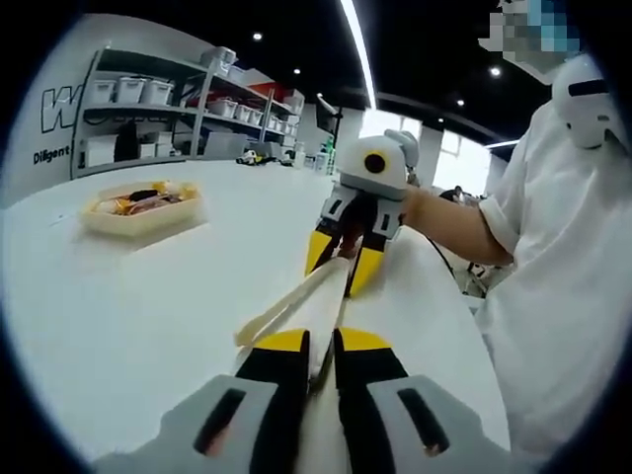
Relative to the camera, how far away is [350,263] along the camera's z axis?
0.228 meters

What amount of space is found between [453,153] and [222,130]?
4986 millimetres

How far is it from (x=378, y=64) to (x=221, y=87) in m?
2.540

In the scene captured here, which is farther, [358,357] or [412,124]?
[412,124]

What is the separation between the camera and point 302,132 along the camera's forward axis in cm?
469.6

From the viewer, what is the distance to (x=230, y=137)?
6.484ft

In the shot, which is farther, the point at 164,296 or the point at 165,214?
the point at 165,214

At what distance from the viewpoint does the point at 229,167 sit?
888 millimetres

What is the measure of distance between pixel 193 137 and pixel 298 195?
210.9 cm

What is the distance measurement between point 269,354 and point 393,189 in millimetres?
172

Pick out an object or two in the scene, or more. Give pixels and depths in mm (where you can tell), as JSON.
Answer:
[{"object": "white worktop", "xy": [128, 306]}, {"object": "food-filled container", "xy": [143, 207], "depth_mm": 200}]

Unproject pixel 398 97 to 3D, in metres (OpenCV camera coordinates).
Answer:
(1.714, -3.068, 3.568)

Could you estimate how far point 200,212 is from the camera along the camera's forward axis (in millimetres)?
287

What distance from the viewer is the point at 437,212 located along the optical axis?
0.952ft

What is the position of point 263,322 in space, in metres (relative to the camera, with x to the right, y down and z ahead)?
(-0.033, 0.048, 0.109)

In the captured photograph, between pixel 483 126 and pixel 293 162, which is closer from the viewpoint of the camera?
pixel 293 162

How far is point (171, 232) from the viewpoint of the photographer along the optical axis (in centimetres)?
20.7

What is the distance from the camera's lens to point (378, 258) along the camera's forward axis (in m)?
0.184
